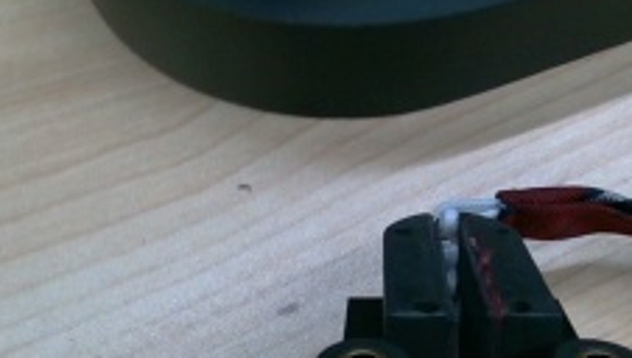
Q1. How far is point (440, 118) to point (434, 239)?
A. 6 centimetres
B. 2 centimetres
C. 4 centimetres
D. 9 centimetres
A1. A

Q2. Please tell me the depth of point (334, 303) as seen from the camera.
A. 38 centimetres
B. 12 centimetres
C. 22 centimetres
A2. B

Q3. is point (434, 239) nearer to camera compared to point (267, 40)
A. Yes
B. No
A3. A

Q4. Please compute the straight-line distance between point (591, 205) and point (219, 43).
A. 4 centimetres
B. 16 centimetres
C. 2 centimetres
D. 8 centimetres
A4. D

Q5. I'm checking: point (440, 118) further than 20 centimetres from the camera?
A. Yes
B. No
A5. B

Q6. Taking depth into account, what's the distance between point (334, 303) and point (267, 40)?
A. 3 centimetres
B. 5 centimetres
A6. B

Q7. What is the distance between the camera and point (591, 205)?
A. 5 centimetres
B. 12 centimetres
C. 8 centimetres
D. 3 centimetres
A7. B

